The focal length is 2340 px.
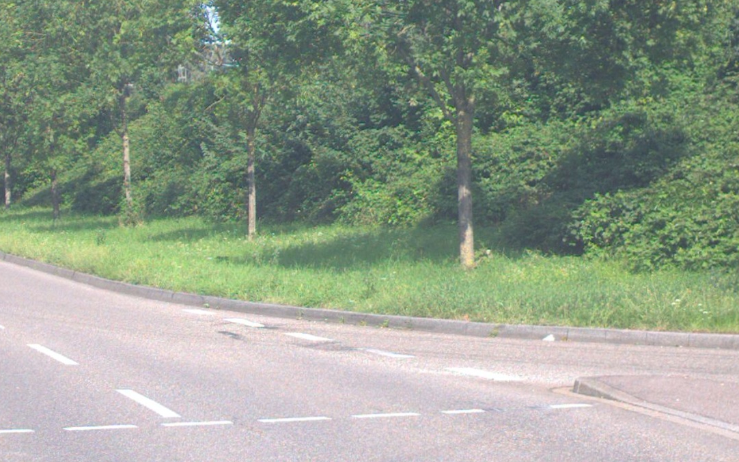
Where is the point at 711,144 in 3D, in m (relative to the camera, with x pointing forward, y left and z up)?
(36.07, -5.23, 1.31)

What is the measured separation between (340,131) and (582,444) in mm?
40185

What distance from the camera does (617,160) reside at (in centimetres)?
3837

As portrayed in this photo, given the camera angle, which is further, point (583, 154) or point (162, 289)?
point (583, 154)

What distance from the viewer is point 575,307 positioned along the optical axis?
26.8 m

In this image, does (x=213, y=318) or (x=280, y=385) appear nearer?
(x=280, y=385)

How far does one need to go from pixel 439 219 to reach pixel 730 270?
1774cm

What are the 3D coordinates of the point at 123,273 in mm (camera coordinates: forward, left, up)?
(39527, 4162, -711)

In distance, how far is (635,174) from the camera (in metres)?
36.0

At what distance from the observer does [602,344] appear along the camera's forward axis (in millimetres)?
25136

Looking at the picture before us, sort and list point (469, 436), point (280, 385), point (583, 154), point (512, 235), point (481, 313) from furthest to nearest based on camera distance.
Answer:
point (583, 154), point (512, 235), point (481, 313), point (280, 385), point (469, 436)

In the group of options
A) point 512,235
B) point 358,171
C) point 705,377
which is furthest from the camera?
point 358,171

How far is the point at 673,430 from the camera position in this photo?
15.5 m

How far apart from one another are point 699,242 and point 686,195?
170cm

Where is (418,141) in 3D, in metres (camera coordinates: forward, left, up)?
(50.06, -1.04, 1.91)

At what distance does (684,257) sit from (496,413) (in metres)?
16.0

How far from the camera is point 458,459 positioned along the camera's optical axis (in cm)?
1376

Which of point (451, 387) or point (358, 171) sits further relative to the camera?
point (358, 171)

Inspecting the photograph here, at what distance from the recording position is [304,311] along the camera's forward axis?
30.4 metres

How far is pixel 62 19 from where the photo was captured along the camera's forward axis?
64.4 metres

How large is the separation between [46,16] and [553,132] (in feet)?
71.8

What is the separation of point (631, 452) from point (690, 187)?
19615 mm

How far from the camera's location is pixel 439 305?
92.0 feet
